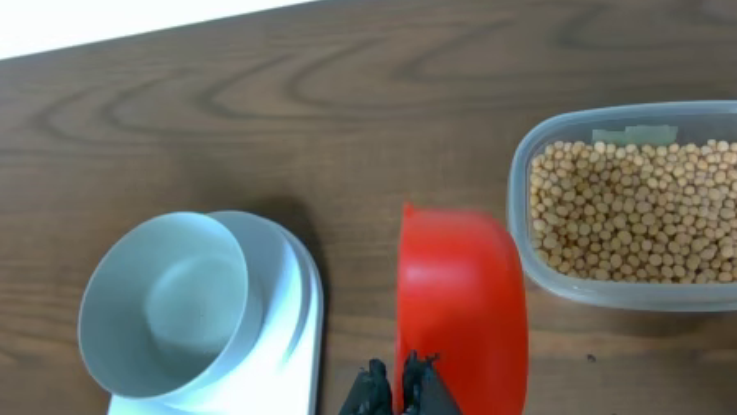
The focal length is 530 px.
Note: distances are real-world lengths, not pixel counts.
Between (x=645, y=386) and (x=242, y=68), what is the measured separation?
431mm

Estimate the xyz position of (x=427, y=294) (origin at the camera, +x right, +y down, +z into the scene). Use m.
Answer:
(0.012, 0.018, 0.110)

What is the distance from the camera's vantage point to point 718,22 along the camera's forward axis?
40.1cm

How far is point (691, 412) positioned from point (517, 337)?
0.257 metres

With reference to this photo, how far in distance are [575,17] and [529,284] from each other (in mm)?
235

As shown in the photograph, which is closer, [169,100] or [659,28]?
[659,28]

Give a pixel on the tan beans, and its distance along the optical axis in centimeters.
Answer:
(659, 209), 30.0 centimeters

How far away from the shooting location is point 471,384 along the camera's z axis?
109 mm

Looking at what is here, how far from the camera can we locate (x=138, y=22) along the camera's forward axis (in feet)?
1.893

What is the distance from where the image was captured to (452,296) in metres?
0.110

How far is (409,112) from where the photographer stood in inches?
17.47

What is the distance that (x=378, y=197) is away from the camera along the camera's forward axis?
16.41 inches

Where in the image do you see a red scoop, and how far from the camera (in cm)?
[468, 315], 10.9 cm

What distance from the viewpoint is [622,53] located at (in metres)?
0.412

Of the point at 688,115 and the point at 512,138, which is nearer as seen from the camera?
the point at 688,115

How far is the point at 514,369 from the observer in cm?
11.1

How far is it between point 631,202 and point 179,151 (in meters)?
0.381

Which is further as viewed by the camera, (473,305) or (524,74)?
(524,74)

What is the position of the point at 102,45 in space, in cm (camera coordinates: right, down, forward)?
(-29.4, -18.0, 59.9)
